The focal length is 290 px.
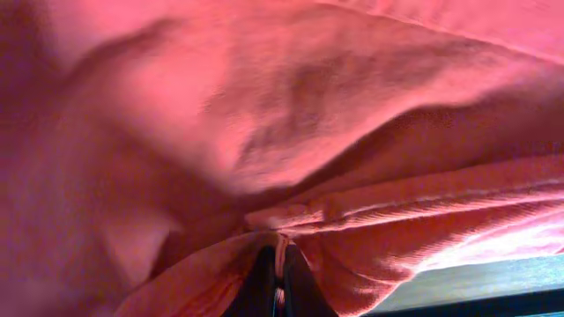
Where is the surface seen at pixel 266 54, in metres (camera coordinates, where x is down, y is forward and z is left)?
(-0.034, 0.094, 0.006)

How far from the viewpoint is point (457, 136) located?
4.66 inches

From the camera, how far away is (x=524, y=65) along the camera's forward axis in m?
0.104

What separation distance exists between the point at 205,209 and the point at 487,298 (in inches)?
13.55

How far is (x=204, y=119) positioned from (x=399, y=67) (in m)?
0.072

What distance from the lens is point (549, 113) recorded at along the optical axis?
11.2 centimetres

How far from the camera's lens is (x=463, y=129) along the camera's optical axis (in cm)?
11.7

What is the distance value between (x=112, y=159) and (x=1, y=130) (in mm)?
36

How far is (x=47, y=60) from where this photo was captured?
0.289 feet

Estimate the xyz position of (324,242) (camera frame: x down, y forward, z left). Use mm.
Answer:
(39, 133, -19)

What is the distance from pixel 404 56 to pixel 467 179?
6.4cm

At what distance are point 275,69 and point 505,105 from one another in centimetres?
9.2

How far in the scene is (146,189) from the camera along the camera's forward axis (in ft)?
0.402

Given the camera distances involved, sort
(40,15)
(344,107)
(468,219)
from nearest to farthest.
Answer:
(40,15) → (344,107) → (468,219)

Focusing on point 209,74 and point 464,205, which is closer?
point 209,74

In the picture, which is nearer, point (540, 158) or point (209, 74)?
point (209, 74)

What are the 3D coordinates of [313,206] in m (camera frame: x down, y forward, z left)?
(0.021, 0.125, -0.013)

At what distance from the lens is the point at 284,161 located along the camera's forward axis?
0.115 m

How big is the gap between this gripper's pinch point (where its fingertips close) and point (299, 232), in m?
0.034

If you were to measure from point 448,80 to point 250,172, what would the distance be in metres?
0.083

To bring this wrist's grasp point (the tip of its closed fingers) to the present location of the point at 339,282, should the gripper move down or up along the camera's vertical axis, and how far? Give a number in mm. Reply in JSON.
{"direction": "down", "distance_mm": 25}

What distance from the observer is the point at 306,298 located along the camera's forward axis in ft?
0.200

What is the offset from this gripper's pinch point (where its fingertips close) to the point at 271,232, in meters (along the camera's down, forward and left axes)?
(-0.002, 0.031, 0.004)

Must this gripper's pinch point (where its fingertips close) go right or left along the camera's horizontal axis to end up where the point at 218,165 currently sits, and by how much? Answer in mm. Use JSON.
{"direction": "left", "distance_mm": 26}

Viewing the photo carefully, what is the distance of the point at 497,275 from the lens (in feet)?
0.840

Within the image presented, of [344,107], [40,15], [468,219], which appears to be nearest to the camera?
[40,15]

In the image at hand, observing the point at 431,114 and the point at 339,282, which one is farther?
the point at 339,282
